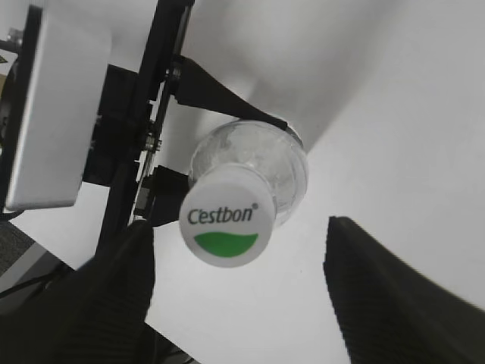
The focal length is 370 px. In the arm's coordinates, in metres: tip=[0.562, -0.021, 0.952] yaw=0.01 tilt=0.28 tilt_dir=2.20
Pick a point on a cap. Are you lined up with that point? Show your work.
Cap: at (228, 211)
Going straight down, the gripper lands at: (241, 243)
Offset right in the picture ≈ -0.004 m
Offset up in the picture ≈ 0.010 m
Picture right, in the arm's axes = (cos(yaw), sin(yaw)) = (cos(0.01), sin(0.01)) = (1.000, 0.010)
Picture up, in the arm's axes = (-sin(yaw), cos(yaw)) = (-0.010, 1.000)
Move = offset right * picture right + offset up * picture up = -0.004 * (1.000, 0.010) + 0.010 * (-0.010, 1.000) = (-0.004, 0.010) m
New position = tip + move = (0.562, -0.021) + (-0.004, 0.010) = (0.558, -0.011) m
Distance to move = sqrt((-0.004)^2 + 0.010^2) = 0.011 m
Lined up (within 0.02 m)? 0.011 < 0.02, so yes
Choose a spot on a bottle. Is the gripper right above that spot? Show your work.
Bottle: at (248, 174)
Going straight down, the gripper lands at: (241, 243)
Offset right in the picture ≈ 0.001 m
Offset up in the picture ≈ 0.021 m
Picture right, in the arm's axes = (cos(yaw), sin(yaw)) = (cos(0.01), sin(0.01)) = (1.000, 0.010)
Picture up, in the arm's axes = (-sin(yaw), cos(yaw)) = (-0.010, 1.000)
Move = offset right * picture right + offset up * picture up = 0.001 * (1.000, 0.010) + 0.021 * (-0.010, 1.000) = (0.001, 0.021) m
New position = tip + move = (0.562, -0.021) + (0.001, 0.021) = (0.563, 0.000) m
Distance to move = sqrt(0.001^2 + 0.021^2) = 0.021 m
Lined up (within 0.02 m)? 0.021 >= 0.02, so no
